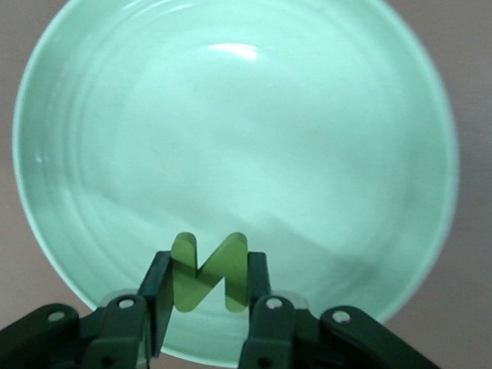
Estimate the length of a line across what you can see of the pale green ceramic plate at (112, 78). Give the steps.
Physical size ~ 19.2 cm
Edges: (14, 116), (455, 137)
Size in pixels = sqrt((455 - 14)**2 + (137 - 116)**2) = 441 px
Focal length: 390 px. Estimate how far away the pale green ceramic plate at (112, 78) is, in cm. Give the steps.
Depth = focal length * physical size / size in pixels = 390 * 19.2 / 441 = 17.0 cm
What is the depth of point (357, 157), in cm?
18.2
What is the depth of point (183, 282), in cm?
15.1
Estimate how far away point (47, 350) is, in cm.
10.1
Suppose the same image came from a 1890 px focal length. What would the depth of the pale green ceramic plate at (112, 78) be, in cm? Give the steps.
Depth = focal length * physical size / size in pixels = 1890 * 19.2 / 441 = 82.3 cm
